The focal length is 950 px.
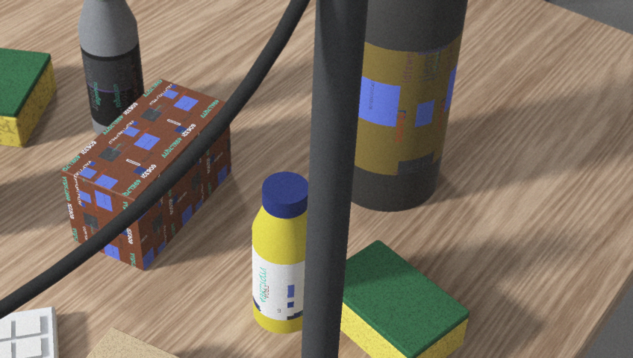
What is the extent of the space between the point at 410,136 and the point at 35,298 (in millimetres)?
297

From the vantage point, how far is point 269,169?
793 millimetres

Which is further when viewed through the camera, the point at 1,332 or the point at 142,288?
the point at 142,288

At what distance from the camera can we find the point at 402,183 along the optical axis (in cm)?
74.1

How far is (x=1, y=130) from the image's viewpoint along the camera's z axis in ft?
2.589

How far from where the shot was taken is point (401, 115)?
27.30 inches

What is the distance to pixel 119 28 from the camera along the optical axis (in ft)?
2.439

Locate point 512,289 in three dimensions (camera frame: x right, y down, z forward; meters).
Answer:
(0.145, 0.081, 0.706)

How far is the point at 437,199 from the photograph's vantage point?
2.537 ft

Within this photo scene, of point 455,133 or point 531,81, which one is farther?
point 531,81

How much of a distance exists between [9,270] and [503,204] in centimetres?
38.7

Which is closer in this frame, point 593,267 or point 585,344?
point 585,344

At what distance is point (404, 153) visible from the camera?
0.719 metres

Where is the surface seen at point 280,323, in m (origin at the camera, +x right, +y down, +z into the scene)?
(-0.025, 0.100, 0.659)

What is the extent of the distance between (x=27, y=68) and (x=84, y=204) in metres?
0.190

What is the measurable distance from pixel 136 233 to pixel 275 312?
115 millimetres

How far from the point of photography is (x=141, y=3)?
3.186ft

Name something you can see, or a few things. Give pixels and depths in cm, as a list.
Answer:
- box (139, 165): 68.2 cm
- sponge (398, 308): 64.1 cm
- bottle (280, 253): 61.1 cm
